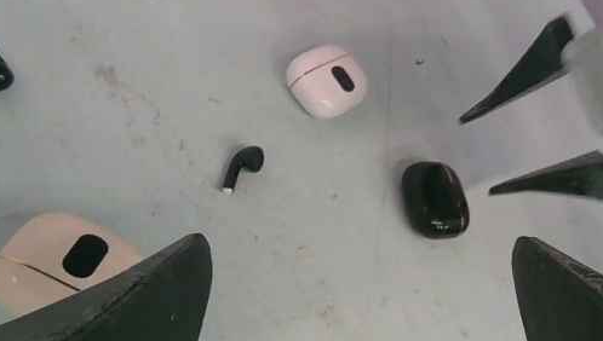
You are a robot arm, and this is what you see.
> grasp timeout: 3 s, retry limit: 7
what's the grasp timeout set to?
3 s
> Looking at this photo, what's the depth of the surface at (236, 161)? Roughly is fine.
29 cm
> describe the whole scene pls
Several small items are spread out on a light grey, marked surface, including pale earbud-style cases, a glossy black case and a loose black earbud. Dark pointed fingers reach in from the right, and other dark parts show along the bottom edge.
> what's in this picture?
A wrist-camera view of a pale, scuffed surface with earbud cases, a loose black earbud and dark gripper parts at the edges.
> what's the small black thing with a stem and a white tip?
an earbud
